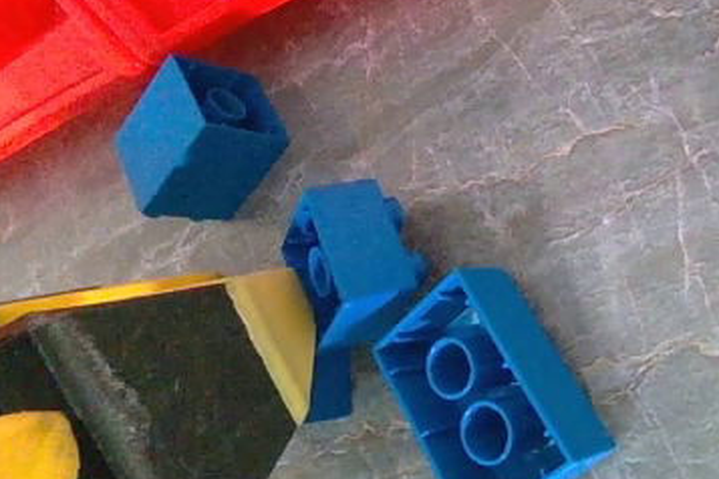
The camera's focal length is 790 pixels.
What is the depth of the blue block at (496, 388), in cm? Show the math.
True span ≈ 3.5 cm
Endpoints: (418, 436), (556, 353)
Span in pixels = √((556 - 418)² + (436 - 353)²) = 161 px
Distance from the camera = focal length × true span / span in pixels = 790 × 3.5 / 161 = 17.2 cm
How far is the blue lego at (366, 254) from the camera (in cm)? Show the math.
True span ≈ 2.5 cm
Endpoints: (303, 280), (400, 241)
Span in pixels = √((400 - 303)² + (280 - 241)²) = 105 px
Distance from the camera = focal length × true span / span in pixels = 790 × 2.5 / 105 = 18.8 cm
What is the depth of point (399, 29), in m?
0.23
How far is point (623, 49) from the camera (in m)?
0.18
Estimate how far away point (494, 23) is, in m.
0.21
